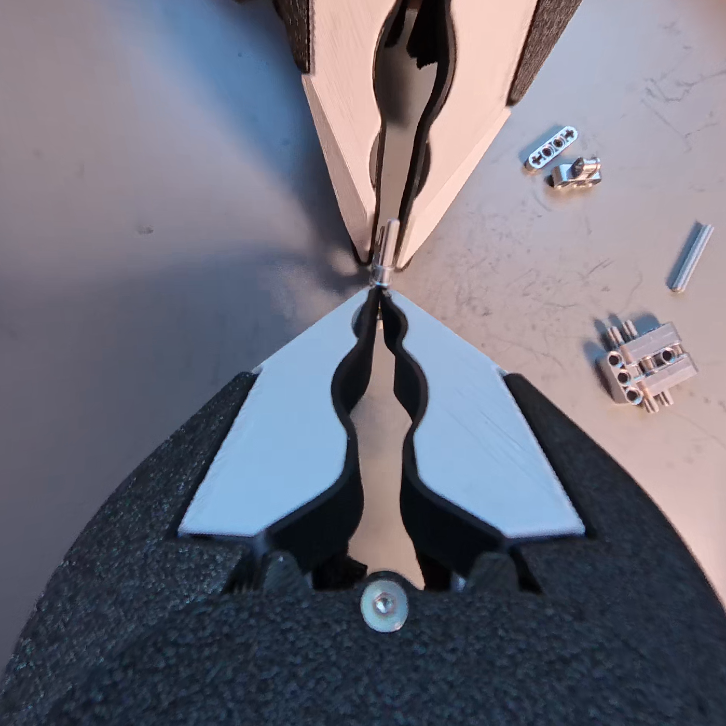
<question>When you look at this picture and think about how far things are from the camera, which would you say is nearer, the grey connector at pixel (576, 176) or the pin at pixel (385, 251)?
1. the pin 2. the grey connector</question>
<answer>1. the pin</answer>
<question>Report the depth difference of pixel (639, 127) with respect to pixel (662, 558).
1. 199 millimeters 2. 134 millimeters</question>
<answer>2. 134 millimeters</answer>
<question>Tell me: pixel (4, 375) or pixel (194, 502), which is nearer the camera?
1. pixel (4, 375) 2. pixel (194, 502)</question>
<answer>2. pixel (194, 502)</answer>
